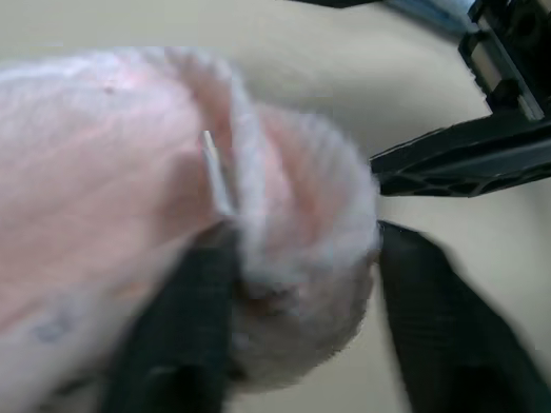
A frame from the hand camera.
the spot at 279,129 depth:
0.113 m
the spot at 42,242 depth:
0.110 m
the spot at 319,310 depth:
0.087 m
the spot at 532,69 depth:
0.126 m
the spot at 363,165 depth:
0.109 m
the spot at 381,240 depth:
0.093 m
